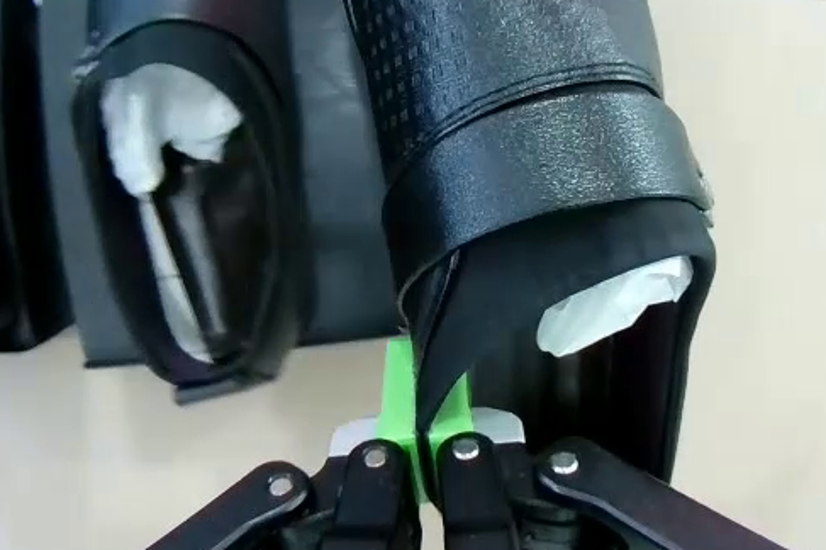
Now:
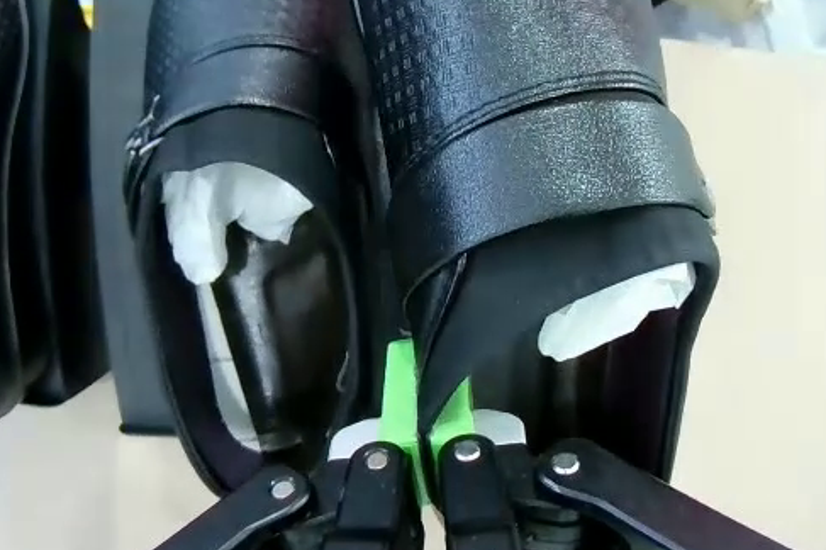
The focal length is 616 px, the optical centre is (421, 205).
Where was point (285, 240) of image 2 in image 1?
[217, 159]
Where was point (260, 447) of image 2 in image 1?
[209, 357]
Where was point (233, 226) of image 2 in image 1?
[168, 147]
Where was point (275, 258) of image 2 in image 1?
[209, 177]
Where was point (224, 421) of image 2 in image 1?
[173, 334]
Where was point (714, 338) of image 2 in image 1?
hidden
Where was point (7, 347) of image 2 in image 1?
out of view
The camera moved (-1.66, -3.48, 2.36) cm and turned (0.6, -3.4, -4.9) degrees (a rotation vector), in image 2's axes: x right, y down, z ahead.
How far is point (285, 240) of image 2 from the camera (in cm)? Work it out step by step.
In image 1: (217, 159)
Lens distortion: small
With the camera's turn undone = (217, 159) rotated by (-0.6, 3.4, 4.9) degrees = (261, 151)
Parallax in y = 151 - 240 = -89 px
Pixels from centre = 151 - 205 = -54 px
Depth = (focal length * move down - pixels from centre * move ahead) / parallax = (616 * (-3.48) - (-54) * 2.36) / (-89) = (-2143.68 - (-127.44)) / (-89) = -2016.24 / (-89) = 22.7 cm
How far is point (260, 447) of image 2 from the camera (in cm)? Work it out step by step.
In image 1: (209, 357)
Lens distortion: too large to triangulate
Depth by eye ≈ 20.8 cm
